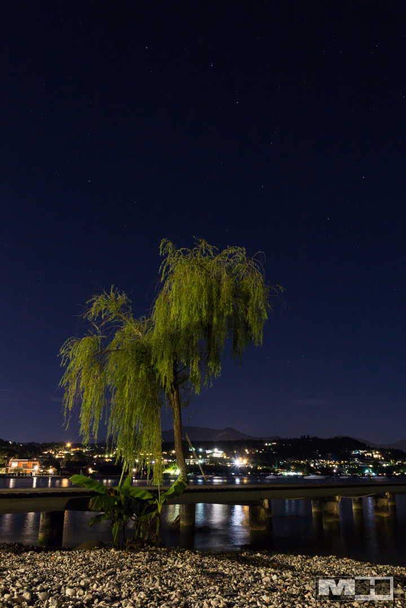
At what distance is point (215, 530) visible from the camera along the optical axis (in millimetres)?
21922

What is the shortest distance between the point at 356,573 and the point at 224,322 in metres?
9.03

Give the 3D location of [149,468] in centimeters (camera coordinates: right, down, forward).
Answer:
(-199, 607, 1485)

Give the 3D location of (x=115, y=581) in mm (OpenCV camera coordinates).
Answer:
(-1264, 4010, 5797)

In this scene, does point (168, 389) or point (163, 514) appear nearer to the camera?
point (168, 389)

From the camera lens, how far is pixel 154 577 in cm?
614

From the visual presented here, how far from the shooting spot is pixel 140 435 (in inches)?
589

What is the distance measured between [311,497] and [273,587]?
17118 mm

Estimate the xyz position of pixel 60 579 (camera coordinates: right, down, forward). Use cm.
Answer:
(-212, 412, 600)

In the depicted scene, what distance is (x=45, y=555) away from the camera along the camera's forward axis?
28.9 ft

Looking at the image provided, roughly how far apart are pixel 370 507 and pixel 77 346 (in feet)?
135

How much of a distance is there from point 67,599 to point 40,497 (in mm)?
8664

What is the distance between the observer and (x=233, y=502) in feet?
55.4

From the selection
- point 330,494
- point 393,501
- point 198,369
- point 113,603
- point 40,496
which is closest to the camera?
point 113,603

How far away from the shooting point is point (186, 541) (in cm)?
1664

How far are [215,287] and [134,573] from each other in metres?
10.3

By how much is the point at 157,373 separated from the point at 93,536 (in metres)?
8.96

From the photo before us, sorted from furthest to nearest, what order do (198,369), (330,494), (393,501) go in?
(393,501), (330,494), (198,369)

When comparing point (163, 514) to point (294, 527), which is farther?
point (163, 514)

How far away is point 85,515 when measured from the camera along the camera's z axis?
2994 centimetres

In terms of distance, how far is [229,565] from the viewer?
7609 millimetres

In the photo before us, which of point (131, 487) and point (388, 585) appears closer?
point (388, 585)

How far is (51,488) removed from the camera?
1528 cm
